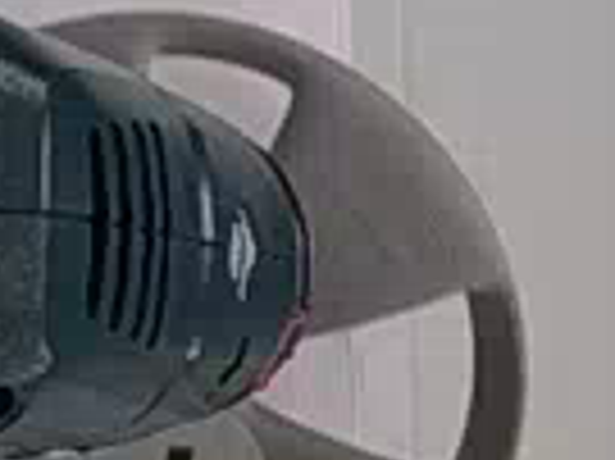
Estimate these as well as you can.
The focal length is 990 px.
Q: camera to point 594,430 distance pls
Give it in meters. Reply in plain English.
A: In camera coordinates, point 594,430 has a depth of 1.206 m.
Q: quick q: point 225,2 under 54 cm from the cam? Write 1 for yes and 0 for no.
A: 1
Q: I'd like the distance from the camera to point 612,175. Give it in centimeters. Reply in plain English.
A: The distance from the camera to point 612,175 is 115.0 cm.
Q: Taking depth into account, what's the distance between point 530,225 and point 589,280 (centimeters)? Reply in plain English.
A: The distance separating point 530,225 and point 589,280 is roughly 9.9 cm.
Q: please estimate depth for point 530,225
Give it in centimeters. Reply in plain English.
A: Point 530,225 appears at a camera distance of 113.2 cm.
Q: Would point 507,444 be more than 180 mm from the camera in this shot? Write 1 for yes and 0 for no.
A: 1
